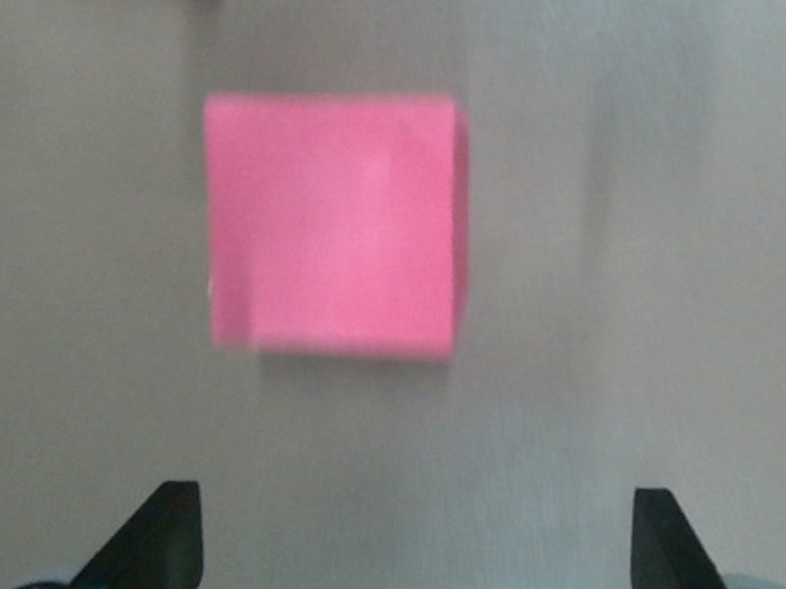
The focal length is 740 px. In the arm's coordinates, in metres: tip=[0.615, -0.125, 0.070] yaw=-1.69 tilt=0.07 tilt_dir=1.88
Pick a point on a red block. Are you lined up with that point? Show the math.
Red block: at (334, 226)
Spot straight below the gripper: (447, 412)
Offset right in the image: about -0.020 m
Offset up in the image: about 0.066 m
Image right, in the arm's axes = (cos(yaw), sin(yaw)) = (cos(-1.69), sin(-1.69)) = (-0.119, -0.993)
Image up, in the arm's axes = (-sin(yaw), cos(yaw)) = (0.993, -0.119)
Move = offset right * image right + offset up * image up = -0.020 * (-0.119, -0.993) + 0.066 * (0.993, -0.119) = (0.068, 0.012) m
Goal = tip + move = (0.615, -0.125) + (0.068, 0.012) = (0.683, -0.113) m
Distance to move = sqrt(0.068^2 + 0.012^2) = 0.069 m
Lined up (within 0.02 m)? 0.069 >= 0.02, so no
